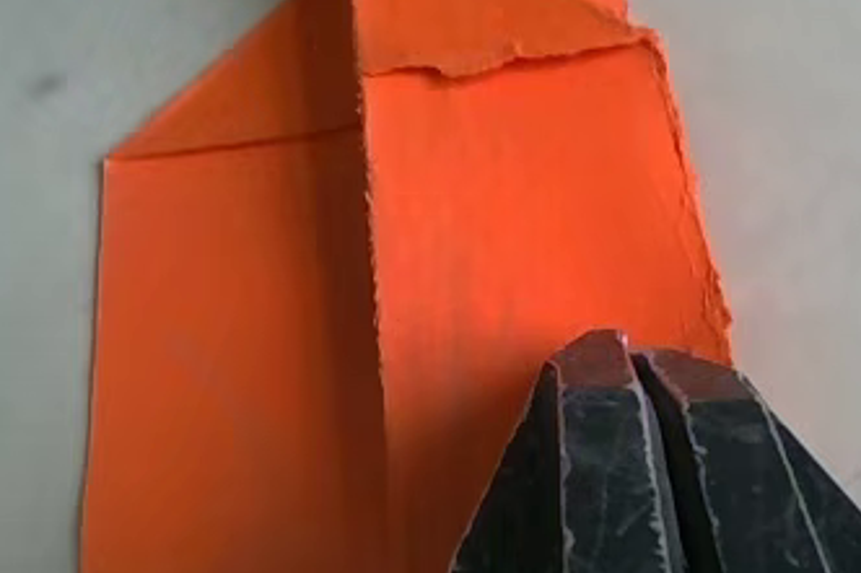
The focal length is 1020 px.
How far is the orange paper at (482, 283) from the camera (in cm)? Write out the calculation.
True span ≈ 7.7 cm
Opposite edges: (101, 258), (722, 300)
Span in the image = √((722 − 101)² + (300 − 258)²) = 622 px
Distance = focal length × true span ÷ span in the image = 1020 × 7.7 ÷ 622 = 12.6 cm
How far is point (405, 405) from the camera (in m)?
0.11
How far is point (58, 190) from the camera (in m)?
0.13
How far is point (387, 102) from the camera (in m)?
0.13
